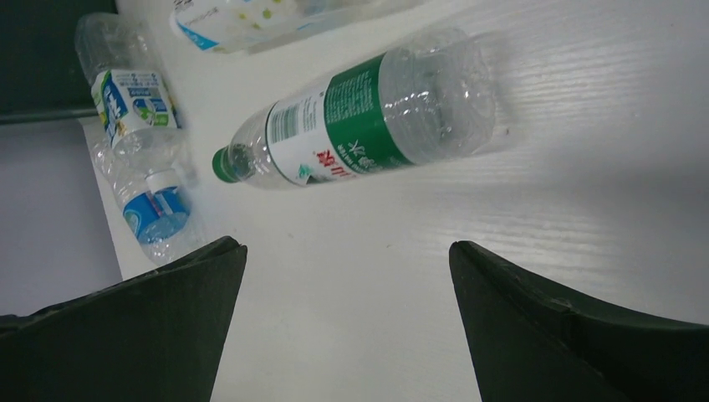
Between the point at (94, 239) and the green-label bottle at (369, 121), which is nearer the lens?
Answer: green-label bottle at (369, 121)
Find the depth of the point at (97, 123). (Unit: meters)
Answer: 0.576
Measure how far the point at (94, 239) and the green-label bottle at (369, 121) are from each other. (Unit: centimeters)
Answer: 71.0
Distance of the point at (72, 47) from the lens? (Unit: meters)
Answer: 0.409
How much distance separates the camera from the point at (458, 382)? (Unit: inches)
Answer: 10.1
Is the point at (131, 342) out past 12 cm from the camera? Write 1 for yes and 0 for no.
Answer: 0
